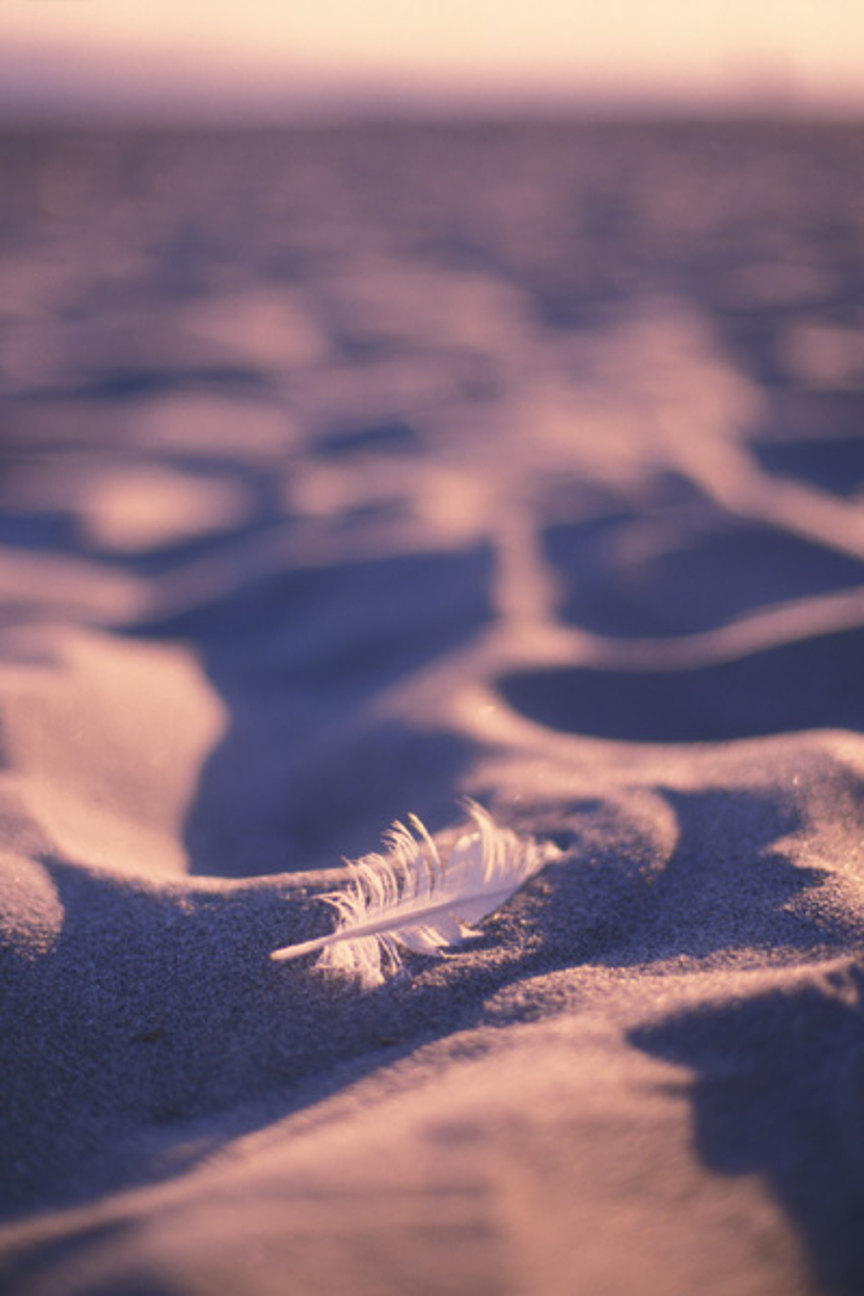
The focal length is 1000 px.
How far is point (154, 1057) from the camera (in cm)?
18.1
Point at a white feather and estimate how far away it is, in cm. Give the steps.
Pixel: (420, 897)
Edges: (279, 960), (532, 839)
Span in pixels = √((532 − 279)² + (960 − 839)²) = 280 px
Actual span ≈ 5.8 cm
Depth = focal length × actual span ÷ span in pixels = 1000 × 5.8 ÷ 280 = 20.7 cm
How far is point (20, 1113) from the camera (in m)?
0.17
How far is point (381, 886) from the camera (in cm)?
20.9
